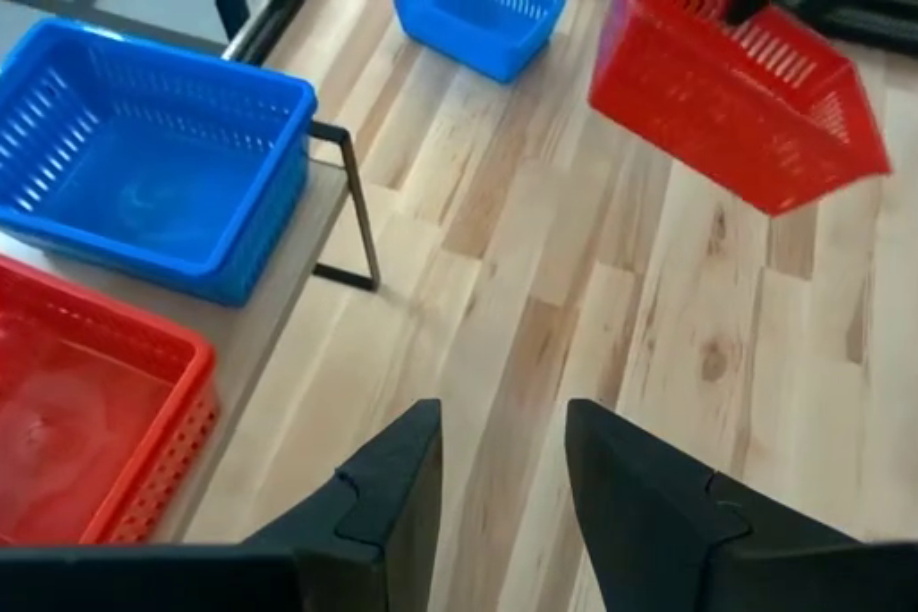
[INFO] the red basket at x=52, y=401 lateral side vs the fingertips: Left.
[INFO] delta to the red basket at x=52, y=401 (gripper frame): Left: 20.7 cm, down: 7.3 cm, forward: 15.1 cm.
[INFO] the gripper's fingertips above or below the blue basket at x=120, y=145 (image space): Below.
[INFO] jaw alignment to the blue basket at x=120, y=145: Left: 20.5 cm, up: 4.1 cm.
